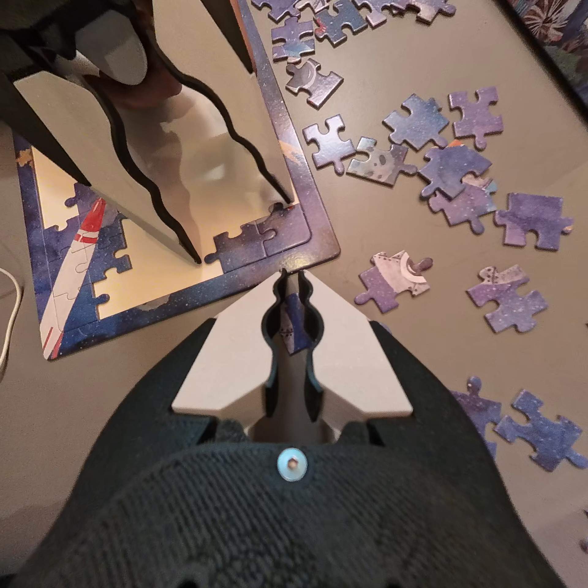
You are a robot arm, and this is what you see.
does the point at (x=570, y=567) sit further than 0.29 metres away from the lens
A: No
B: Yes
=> A
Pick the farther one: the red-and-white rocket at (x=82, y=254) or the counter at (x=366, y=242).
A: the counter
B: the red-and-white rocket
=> B
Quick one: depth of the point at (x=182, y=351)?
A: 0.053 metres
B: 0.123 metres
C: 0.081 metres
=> C
